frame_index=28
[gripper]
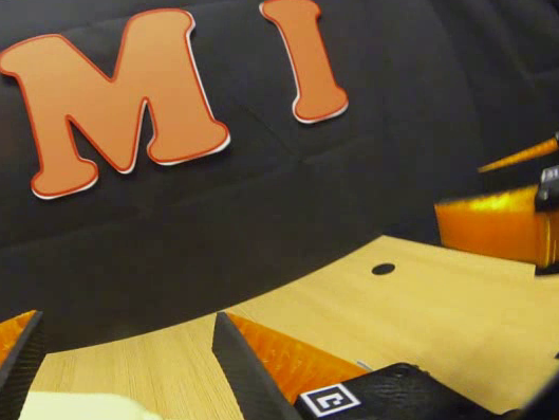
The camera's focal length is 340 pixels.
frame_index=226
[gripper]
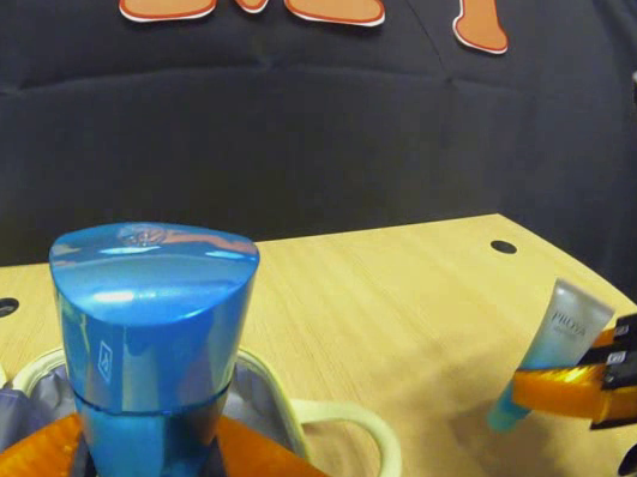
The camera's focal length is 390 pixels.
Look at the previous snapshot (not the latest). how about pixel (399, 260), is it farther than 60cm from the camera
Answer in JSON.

{"value": true}

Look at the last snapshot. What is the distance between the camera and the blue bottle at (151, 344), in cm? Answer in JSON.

{"value_cm": 6.0}

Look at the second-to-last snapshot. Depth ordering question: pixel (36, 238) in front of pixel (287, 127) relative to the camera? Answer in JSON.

{"value": true}

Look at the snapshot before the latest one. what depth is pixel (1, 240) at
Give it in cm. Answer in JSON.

{"value_cm": 46.7}

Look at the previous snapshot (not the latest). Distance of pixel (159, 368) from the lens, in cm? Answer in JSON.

{"value_cm": 53.4}

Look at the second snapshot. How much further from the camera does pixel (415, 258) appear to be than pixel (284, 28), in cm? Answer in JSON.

{"value_cm": 16.8}

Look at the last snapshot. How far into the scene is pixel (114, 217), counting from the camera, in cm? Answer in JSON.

{"value_cm": 50.9}

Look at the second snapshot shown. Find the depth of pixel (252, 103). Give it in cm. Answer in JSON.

{"value_cm": 49.6}

